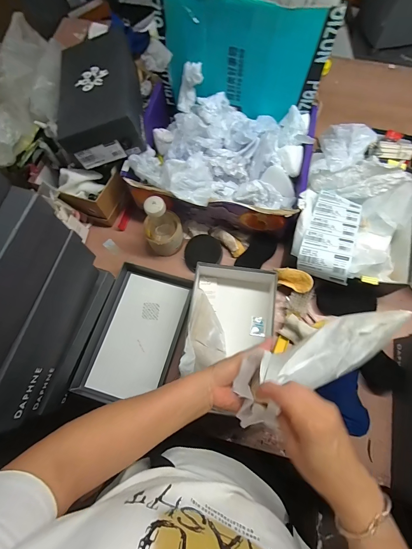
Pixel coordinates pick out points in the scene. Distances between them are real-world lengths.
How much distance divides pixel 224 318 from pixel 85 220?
442mm

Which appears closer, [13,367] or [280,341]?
[13,367]

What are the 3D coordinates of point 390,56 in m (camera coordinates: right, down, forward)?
(1.216, -1.436, 1.856)

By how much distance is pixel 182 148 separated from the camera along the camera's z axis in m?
0.64

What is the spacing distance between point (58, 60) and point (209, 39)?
370 mm

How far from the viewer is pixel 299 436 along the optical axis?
0.28 meters

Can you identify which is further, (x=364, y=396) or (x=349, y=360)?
(x=364, y=396)

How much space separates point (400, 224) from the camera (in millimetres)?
650

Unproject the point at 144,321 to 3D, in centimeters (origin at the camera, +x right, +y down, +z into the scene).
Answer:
(-14.3, 10.9, 65.9)

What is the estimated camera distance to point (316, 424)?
280mm

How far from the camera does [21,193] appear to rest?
1.107ft

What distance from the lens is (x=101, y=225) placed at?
76.0 cm

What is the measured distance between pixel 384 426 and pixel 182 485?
1.619 feet

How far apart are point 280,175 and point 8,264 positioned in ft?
1.79

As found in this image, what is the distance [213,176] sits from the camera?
0.65 metres

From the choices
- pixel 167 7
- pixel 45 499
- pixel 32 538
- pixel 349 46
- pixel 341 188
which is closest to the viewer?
pixel 32 538

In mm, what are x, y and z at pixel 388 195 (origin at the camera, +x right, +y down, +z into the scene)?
(423, -184, 653)

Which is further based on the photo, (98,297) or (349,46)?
(349,46)

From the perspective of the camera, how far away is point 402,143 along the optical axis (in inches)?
29.05

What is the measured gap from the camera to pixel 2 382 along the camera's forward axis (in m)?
0.37

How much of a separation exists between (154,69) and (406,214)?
2.585 feet

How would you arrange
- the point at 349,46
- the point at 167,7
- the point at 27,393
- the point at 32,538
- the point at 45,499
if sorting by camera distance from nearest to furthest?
the point at 32,538 → the point at 45,499 → the point at 27,393 → the point at 167,7 → the point at 349,46

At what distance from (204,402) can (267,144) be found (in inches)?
20.54
